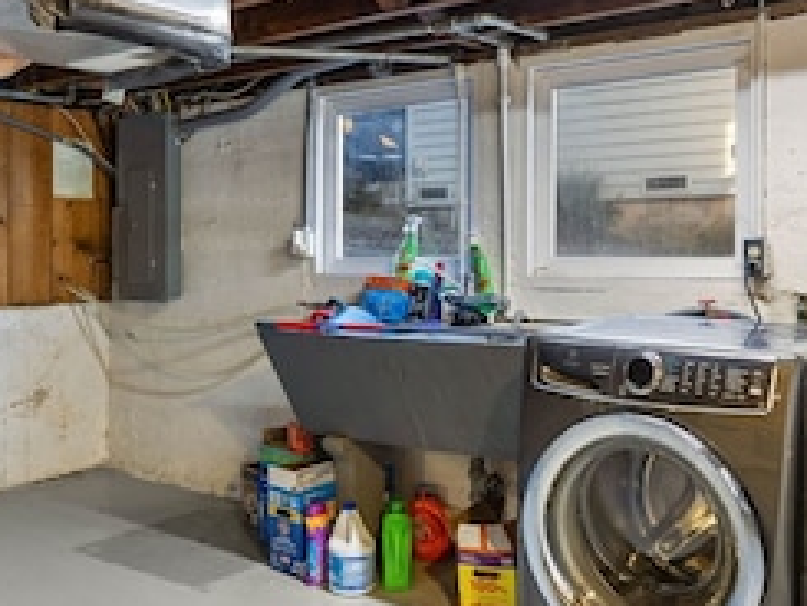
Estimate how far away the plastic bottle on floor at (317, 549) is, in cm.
310.4
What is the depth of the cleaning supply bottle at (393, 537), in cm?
310.2
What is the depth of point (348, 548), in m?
3.023
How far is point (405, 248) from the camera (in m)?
3.193
